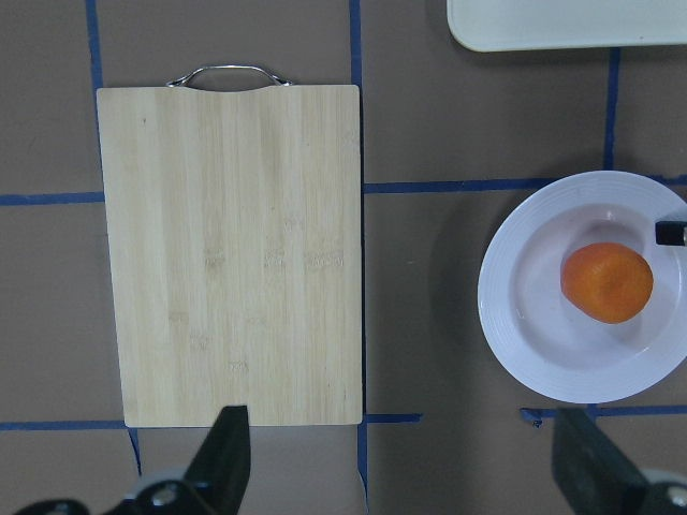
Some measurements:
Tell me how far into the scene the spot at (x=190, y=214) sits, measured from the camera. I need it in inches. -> About 19 inches.
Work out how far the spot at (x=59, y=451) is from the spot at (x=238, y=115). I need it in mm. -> About 402 millimetres.
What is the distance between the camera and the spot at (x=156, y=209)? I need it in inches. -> About 19 inches.
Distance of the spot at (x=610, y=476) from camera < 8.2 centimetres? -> Nope.
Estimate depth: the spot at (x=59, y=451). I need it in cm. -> About 53 centimetres.
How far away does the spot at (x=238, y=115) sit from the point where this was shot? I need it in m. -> About 0.46 metres.
